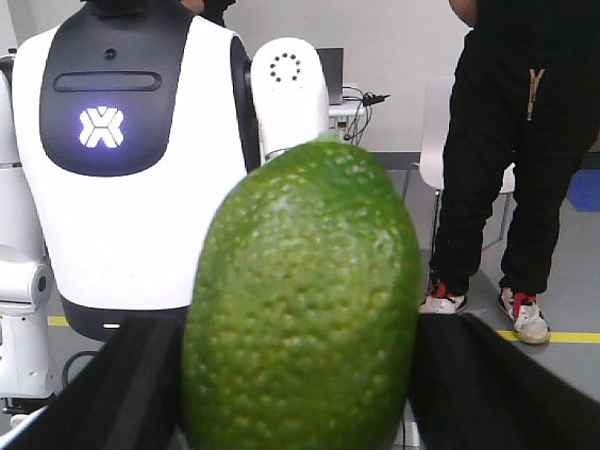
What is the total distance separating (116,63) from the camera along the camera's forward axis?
2.125ft

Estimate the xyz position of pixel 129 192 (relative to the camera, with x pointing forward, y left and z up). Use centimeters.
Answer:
(65.2, 21.2, 4.1)

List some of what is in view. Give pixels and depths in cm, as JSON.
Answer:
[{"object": "green fruit", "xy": [302, 314], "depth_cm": 9.7}]

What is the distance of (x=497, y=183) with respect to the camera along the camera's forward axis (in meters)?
1.801

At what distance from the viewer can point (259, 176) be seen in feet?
0.384

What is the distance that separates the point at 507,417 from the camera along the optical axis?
89 millimetres

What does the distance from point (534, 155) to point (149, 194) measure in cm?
143.7

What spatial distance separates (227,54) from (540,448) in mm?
654

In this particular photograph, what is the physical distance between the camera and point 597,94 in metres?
1.571

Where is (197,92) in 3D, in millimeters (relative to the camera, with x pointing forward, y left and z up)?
(649, 128, 166)

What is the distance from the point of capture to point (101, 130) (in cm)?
63.5

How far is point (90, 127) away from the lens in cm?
63.6

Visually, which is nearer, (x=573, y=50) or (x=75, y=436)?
(x=75, y=436)

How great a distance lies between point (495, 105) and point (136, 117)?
4.331 feet

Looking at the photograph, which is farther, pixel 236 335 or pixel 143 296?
pixel 143 296

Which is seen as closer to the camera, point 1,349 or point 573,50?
point 1,349

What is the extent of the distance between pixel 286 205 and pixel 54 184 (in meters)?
0.635

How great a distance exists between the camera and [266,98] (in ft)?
2.233
